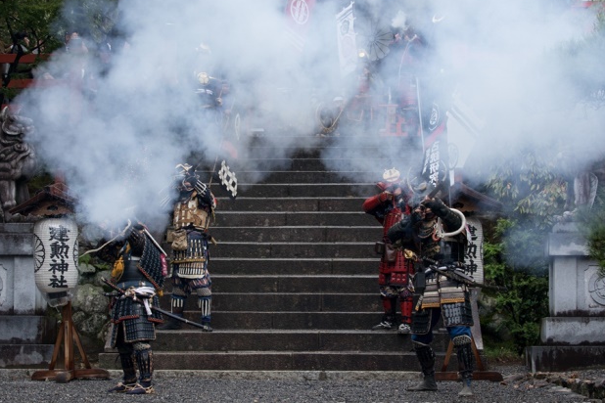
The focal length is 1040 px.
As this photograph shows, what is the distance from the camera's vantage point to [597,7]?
979 cm

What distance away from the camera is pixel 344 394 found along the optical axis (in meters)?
10.5

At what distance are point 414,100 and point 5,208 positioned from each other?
22.7 feet

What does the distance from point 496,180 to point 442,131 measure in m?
2.20

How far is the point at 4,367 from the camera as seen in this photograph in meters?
13.4

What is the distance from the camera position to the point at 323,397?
10289 mm

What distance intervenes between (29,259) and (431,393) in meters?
6.01

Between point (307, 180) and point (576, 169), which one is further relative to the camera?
point (307, 180)

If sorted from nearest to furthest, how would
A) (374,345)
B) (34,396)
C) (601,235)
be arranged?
(601,235), (34,396), (374,345)

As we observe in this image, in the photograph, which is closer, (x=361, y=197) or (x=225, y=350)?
(x=225, y=350)

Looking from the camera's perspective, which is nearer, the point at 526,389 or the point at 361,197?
the point at 526,389

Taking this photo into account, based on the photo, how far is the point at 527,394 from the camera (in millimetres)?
10566

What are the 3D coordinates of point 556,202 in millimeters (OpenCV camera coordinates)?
(3673, 21, 15000)

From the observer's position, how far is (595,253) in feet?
28.5

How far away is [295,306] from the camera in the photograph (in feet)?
44.2

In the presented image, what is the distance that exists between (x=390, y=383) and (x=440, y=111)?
3876 mm

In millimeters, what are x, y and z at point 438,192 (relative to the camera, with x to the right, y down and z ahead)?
(1434, -98, 10971)

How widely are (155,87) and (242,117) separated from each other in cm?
424

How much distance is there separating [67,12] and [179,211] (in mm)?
5088

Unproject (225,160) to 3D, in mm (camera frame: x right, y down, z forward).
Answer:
(-1240, -656, 16728)

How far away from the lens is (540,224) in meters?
15.1

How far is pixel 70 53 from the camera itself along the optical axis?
596 inches

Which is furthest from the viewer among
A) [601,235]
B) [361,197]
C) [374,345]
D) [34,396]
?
[361,197]
